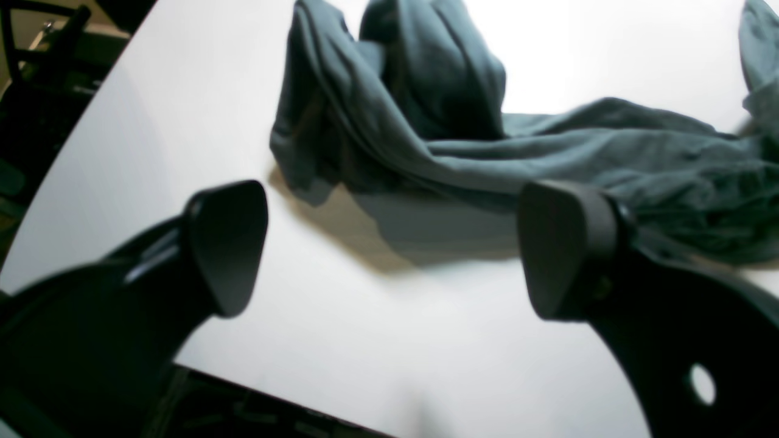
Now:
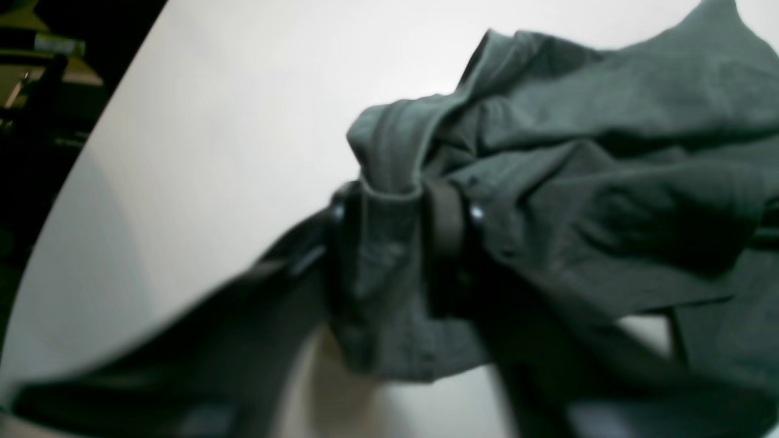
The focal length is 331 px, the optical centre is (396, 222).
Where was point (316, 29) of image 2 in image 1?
out of view
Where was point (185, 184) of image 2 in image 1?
[214, 101]
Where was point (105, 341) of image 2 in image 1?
[137, 225]
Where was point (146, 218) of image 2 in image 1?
[178, 127]
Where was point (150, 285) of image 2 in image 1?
[179, 182]
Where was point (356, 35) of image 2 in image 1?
out of view
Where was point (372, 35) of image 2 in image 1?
out of view
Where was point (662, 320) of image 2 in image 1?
hidden
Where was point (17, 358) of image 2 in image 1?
[58, 235]
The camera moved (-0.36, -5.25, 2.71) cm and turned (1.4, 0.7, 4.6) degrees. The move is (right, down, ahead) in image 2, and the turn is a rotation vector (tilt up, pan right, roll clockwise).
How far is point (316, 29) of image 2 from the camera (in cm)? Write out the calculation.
Same point in image 1: out of view, so can't triangulate
Estimated depth ≈ 29.2 cm
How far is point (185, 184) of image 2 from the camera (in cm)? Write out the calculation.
Same point in image 1: (214, 101)
Lens distortion: small
Without the rotation = (214, 101) rotated by (-1.4, -0.7, -4.6) degrees = (201, 124)
Shift in y = 124 - 184 = -60 px
Pixels from centre = 124 - 222 = -98 px
Depth = (focal length * move down - pixels from centre * move ahead) / shift = (331 * (-5.25) - (-98) * 2.71) / (-60) = (-1737.75 - (-265.58)) / (-60) = -1472.17 / (-60) = 24.5 cm
